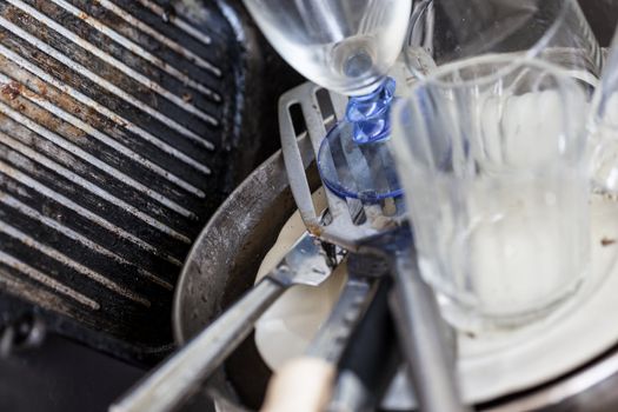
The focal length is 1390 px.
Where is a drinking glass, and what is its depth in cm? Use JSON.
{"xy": [496, 187], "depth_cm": 55.8}
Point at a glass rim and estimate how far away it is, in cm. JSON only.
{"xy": [487, 78], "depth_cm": 59.2}
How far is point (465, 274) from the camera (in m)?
0.559
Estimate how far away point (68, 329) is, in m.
0.586
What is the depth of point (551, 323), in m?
0.555
